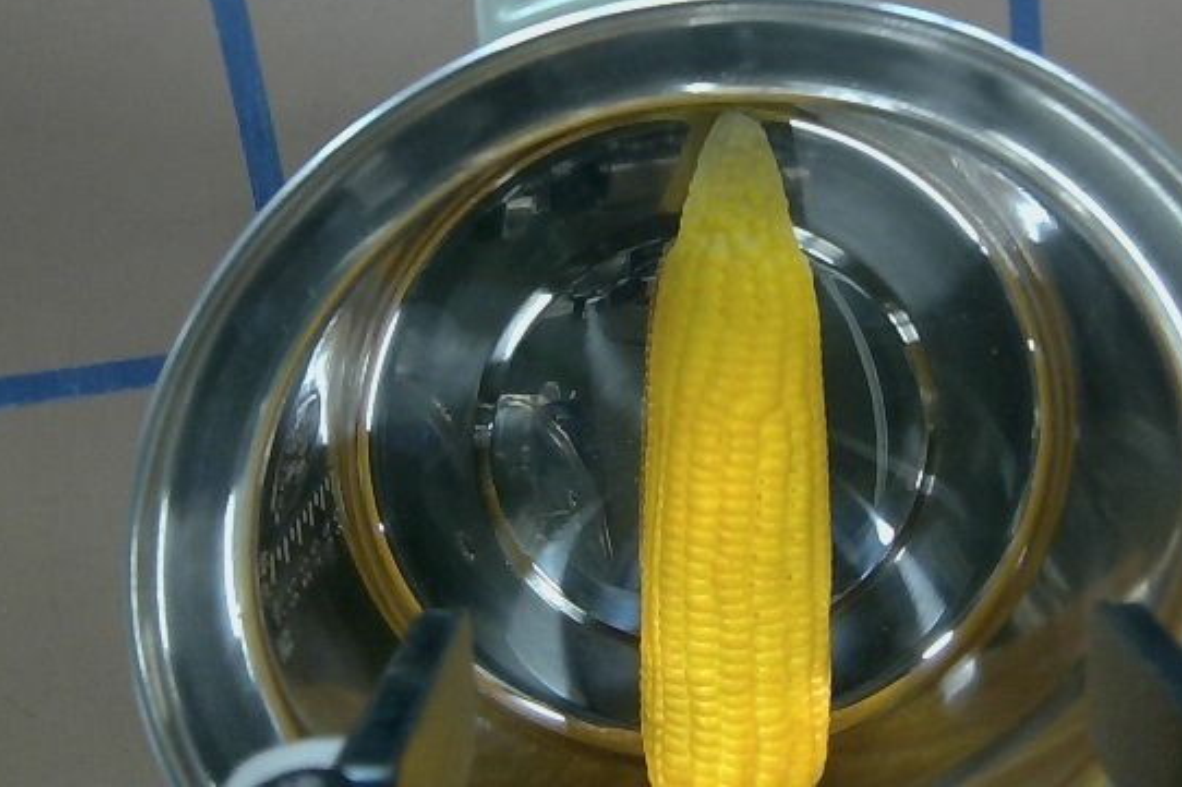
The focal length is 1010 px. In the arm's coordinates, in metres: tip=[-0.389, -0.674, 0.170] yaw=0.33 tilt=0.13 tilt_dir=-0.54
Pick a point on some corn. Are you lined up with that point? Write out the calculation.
Corn: at (738, 535)
Spot straight below the gripper: (721, 455)
Offset right in the image ≈ 0.005 m
Offset up in the image ≈ -0.021 m
Image right, in the arm's axes = (cos(yaw), sin(yaw)) = (cos(0.33), sin(0.33)) = (0.946, 0.324)
Image up, in the arm's axes = (-sin(yaw), cos(yaw)) = (-0.324, 0.946)
Move = offset right × image right + offset up × image up = 0.005 × (0.946, 0.324) + (-0.021) × (-0.324, 0.946) = (0.012, -0.018) m
Goal = tip + move = (-0.389, -0.674) + (0.012, -0.018) = (-0.377, -0.692) m
Length of the move = √(0.012² + (-0.018)²) = 0.022 m
Lined up (within 0.02 m)? 0.022 ≥ 0.02, so no
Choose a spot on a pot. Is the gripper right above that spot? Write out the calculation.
Pot: at (393, 421)
Spot straight below the gripper: (721, 455)
Offset right in the image ≈ -0.080 m
Offset up in the image ≈ -0.001 m
Image right, in the arm's axes = (cos(yaw), sin(yaw)) = (cos(0.33), sin(0.33)) = (0.946, 0.324)
Image up, in the arm's axes = (-sin(yaw), cos(yaw)) = (-0.324, 0.946)
Move = offset right × image right + offset up × image up = -0.080 × (0.946, 0.324) + (-0.001) × (-0.324, 0.946) = (-0.075, -0.027) m
Goal = tip + move = (-0.389, -0.674) + (-0.075, -0.027) = (-0.464, -0.701) m
Length of the move = √((-0.075)² + (-0.027)²) = 0.080 m
Lined up (within 0.02 m)? 0.080 ≥ 0.02, so no
